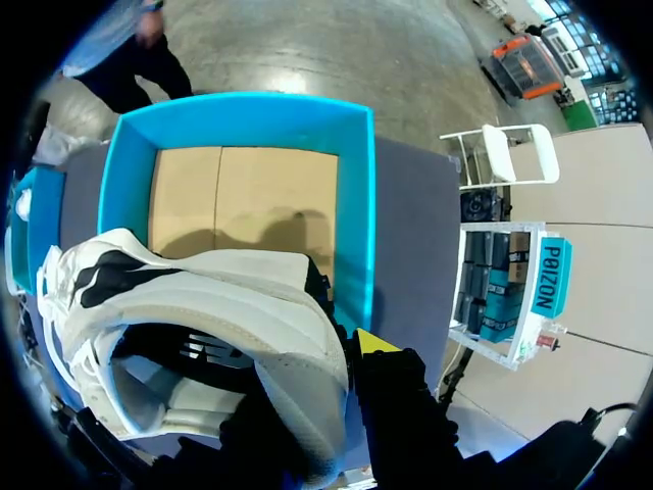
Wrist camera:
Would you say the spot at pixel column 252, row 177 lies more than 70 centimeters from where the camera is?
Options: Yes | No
No
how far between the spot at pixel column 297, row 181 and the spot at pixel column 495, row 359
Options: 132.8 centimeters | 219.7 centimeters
132.8 centimeters
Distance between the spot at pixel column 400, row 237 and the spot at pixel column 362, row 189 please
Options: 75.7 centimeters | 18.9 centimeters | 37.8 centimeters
18.9 centimeters
